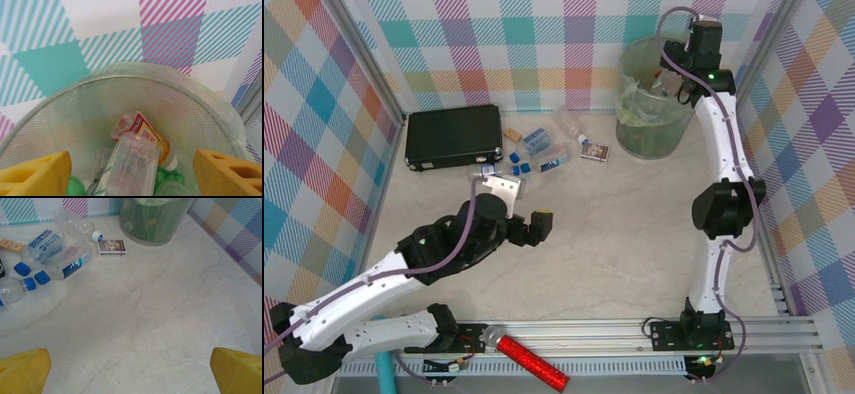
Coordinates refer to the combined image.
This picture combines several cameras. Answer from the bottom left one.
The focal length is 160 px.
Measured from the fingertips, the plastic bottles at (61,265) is 36 cm away.
